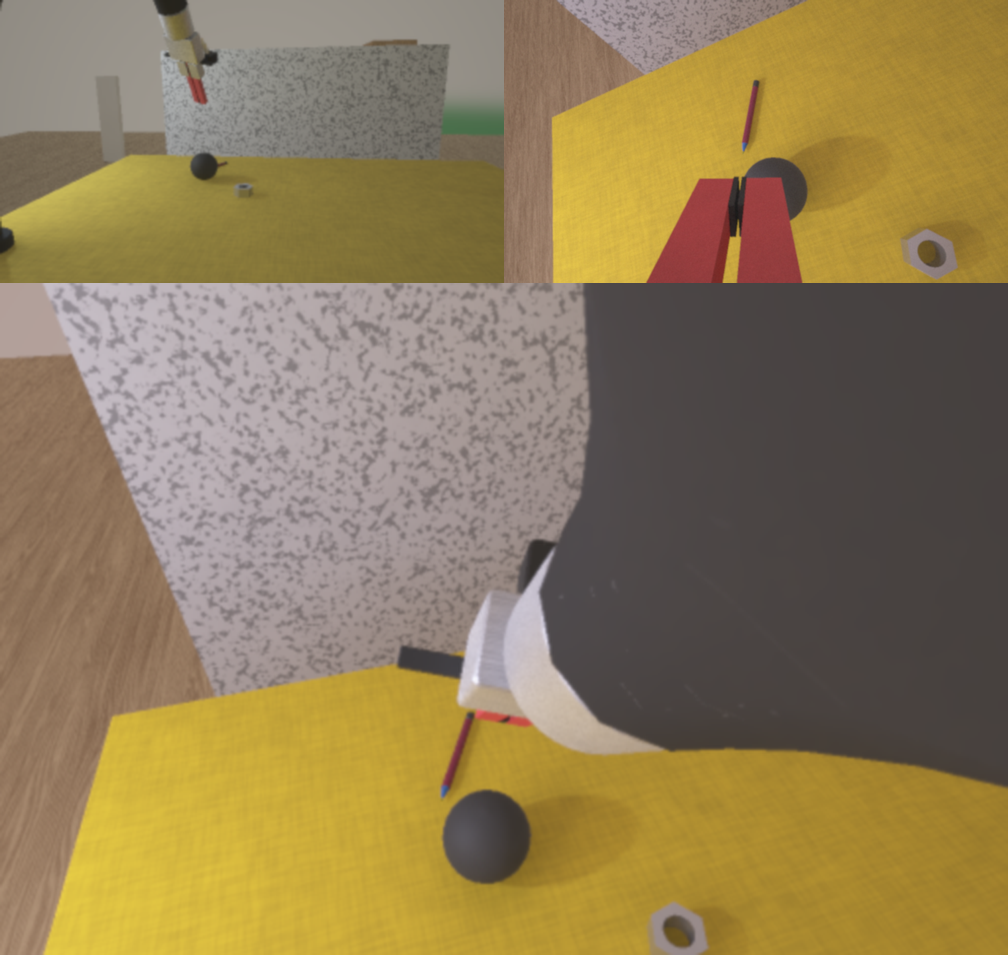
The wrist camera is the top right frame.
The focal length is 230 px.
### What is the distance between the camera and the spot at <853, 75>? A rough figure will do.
317 millimetres.

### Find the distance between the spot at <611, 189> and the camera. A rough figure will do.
349 millimetres.

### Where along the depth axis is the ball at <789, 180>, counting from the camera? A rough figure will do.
228 millimetres.

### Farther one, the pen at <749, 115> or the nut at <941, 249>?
The pen.

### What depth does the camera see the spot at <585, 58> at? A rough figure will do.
1430 millimetres.

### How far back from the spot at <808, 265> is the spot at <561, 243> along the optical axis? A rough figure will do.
79 millimetres.

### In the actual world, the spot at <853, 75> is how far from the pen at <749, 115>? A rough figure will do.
151 millimetres.

